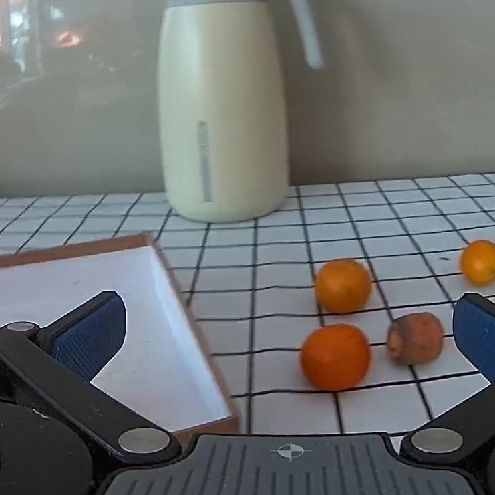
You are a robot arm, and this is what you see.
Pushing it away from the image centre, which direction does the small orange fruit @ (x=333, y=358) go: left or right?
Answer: right
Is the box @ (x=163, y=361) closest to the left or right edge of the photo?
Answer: left
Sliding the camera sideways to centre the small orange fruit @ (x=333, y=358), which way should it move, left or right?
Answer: right
